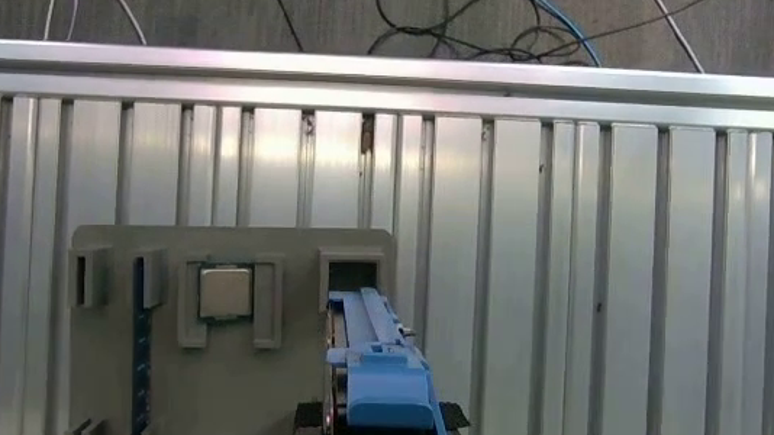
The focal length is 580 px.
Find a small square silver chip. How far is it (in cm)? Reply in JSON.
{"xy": [223, 289], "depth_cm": 36.0}
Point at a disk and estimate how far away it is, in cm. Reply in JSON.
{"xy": [384, 419], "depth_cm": 12.2}
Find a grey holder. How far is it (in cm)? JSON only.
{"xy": [122, 434], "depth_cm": 36.5}
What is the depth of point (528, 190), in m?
0.38
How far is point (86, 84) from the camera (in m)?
0.38
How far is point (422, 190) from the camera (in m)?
0.39
